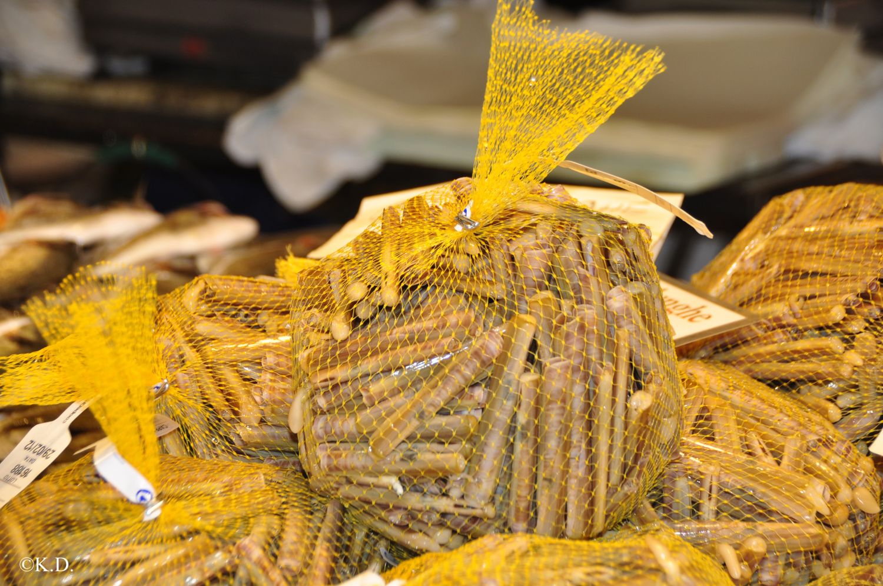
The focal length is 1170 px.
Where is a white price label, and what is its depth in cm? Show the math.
Position in the image: (697, 312)
Endpoints: (662, 298), (752, 322)
Size in the image = √((752 - 662)² + (322 - 298)²) = 93 px
Physical size ≈ 6.2 cm
Distance = focal length × physical size / size in the image = 1170 × 6.2 / 93 = 78.0 cm
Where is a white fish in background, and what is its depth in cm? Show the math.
Position in the image: (187, 236)
Endpoints: (100, 259), (254, 220)
Size in the image = √((254 - 100)² + (259 - 220)²) = 159 px
Physical size ≈ 16.1 cm
Distance = focal length × physical size / size in the image = 1170 × 16.1 / 159 = 118.5 cm
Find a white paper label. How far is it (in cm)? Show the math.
Position in the image: (577, 192)
Endpoints: (307, 255), (681, 202)
Size in the image = √((681 - 307)² + (255 - 202)²) = 378 px
Physical size ≈ 27.2 cm
Distance = focal length × physical size / size in the image = 1170 × 27.2 / 378 = 84.2 cm
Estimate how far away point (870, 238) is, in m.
0.768
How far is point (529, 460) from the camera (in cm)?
63.6
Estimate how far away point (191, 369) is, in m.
0.728
